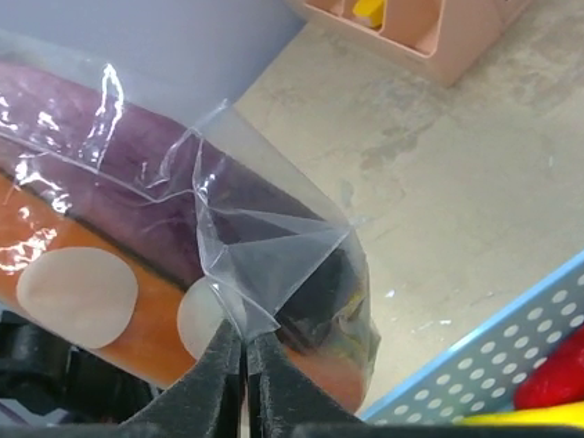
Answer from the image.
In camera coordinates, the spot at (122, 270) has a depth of 15.4 centimetres.
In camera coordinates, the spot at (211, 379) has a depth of 9.5 centimetres.
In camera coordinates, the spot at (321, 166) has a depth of 57.2 centimetres.
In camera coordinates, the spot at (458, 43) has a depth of 49.4 centimetres.
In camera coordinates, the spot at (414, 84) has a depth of 54.8 centimetres.
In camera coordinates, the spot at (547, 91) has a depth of 45.0 centimetres.
